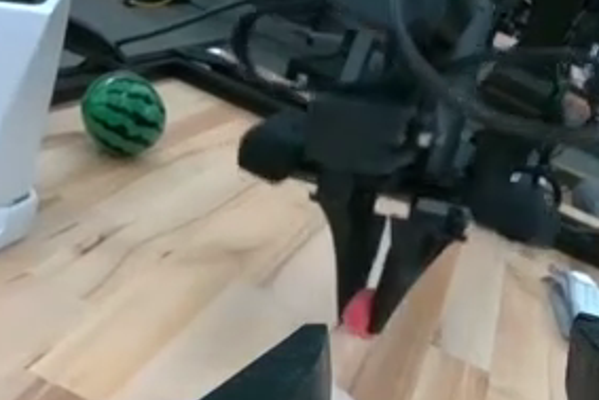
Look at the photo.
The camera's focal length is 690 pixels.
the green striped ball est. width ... 6 cm
